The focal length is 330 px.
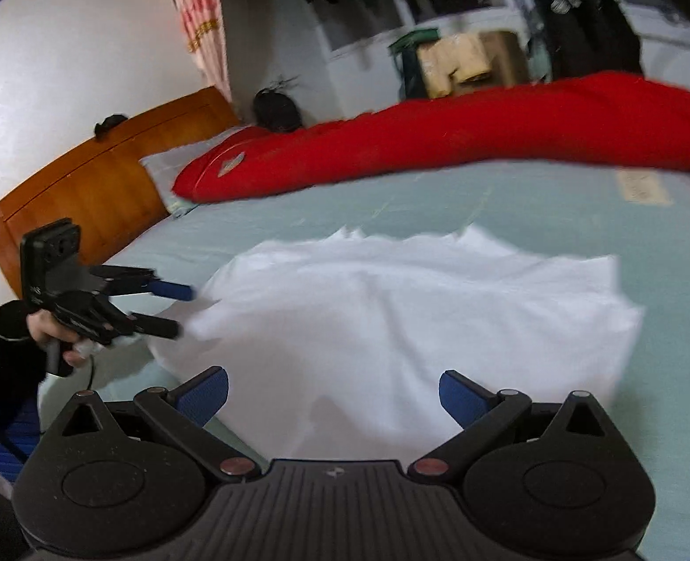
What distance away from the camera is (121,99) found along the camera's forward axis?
1.18m

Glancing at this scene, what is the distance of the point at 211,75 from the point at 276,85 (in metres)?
0.55

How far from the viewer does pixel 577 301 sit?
7.52 inches

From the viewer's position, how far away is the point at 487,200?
389 mm

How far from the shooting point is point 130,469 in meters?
0.05

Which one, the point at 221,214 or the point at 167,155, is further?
the point at 167,155

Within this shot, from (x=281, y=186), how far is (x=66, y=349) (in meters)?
0.68

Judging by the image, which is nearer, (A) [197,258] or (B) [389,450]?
(B) [389,450]

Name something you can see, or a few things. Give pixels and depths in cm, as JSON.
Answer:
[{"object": "wooden headboard", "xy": [95, 177], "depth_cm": 109.2}]

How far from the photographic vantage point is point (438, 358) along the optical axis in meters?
0.20

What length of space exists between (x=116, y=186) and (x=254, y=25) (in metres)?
1.46

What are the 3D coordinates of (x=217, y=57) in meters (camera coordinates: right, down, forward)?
(-0.693, -1.240, 1.409)

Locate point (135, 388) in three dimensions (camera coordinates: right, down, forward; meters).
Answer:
(-0.227, 0.114, 0.288)

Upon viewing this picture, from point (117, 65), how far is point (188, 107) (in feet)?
1.67

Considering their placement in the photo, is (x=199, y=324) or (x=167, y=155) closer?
(x=199, y=324)

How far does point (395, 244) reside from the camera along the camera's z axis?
34.3 cm

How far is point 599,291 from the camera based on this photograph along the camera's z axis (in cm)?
19.0

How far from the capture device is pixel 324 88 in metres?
2.23
